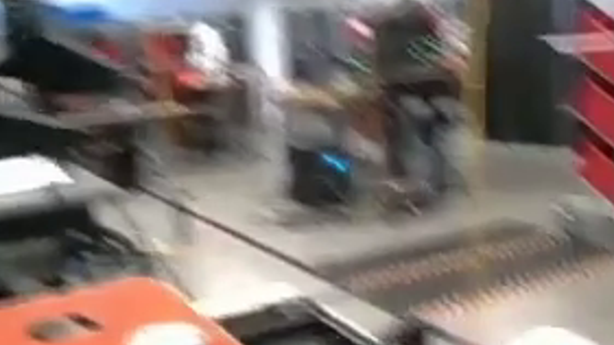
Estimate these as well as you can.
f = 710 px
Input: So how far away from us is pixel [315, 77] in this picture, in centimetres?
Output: Looks like 530.9 centimetres.
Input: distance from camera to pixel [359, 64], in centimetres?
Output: It's roughly 528.4 centimetres from the lens.
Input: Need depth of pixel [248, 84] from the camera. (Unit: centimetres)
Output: The depth is 525.7 centimetres.
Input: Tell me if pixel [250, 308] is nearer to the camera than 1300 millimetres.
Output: Yes
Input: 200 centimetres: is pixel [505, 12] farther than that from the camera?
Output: Yes
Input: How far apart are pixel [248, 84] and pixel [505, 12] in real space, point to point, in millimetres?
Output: They're about 1934 millimetres apart.
